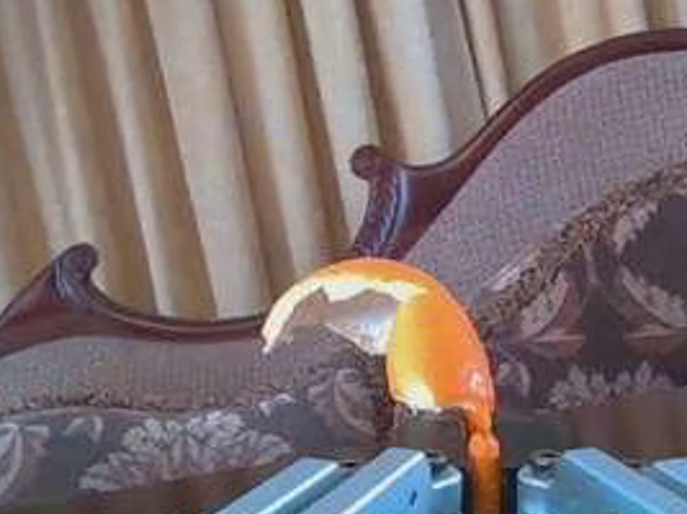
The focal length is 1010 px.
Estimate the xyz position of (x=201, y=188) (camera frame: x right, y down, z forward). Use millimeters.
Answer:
(-321, -160, 2355)

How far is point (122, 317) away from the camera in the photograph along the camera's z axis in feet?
6.14

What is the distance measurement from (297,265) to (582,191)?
0.84 meters

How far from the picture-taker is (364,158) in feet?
5.96

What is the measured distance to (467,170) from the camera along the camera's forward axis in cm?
179.1

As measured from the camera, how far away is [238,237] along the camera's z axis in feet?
7.69

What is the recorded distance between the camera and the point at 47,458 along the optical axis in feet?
5.23

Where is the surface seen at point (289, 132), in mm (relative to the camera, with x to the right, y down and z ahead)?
(-119, -287, 2312)

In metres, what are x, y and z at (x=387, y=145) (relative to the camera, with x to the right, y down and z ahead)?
(0.102, -0.255, 2.273)

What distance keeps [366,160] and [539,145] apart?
309mm

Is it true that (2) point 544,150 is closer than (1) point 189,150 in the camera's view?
Yes

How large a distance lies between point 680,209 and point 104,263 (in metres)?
1.39

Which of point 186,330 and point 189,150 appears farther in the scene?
point 189,150

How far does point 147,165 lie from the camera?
2360 mm

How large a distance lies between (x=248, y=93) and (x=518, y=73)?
2.035ft

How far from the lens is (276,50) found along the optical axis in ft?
7.49

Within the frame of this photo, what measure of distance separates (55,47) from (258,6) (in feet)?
1.57

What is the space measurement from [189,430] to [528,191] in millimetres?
687

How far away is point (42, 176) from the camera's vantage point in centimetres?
240.2

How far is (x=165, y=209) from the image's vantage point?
2376 millimetres
